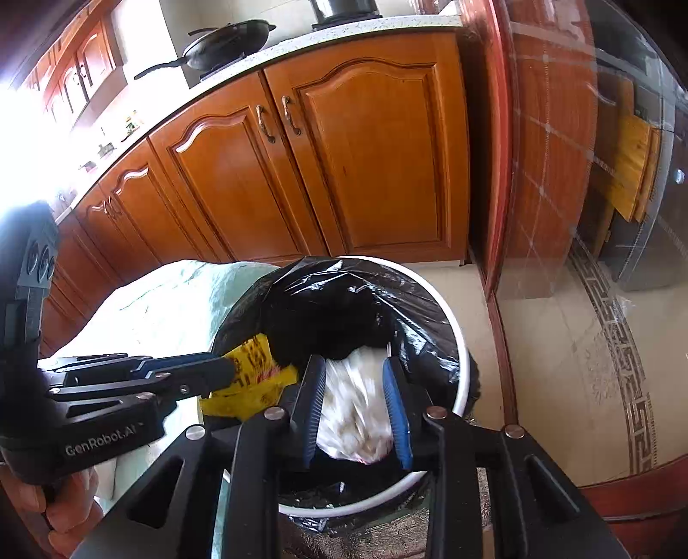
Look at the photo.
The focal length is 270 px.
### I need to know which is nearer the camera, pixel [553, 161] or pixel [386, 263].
pixel [386, 263]

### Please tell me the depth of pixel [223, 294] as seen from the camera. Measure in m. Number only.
0.300

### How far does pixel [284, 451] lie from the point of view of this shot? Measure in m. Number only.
0.068

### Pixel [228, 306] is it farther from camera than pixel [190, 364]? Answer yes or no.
Yes.

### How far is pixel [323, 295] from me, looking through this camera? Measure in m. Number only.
0.234

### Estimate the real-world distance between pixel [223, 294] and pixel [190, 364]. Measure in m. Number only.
0.196

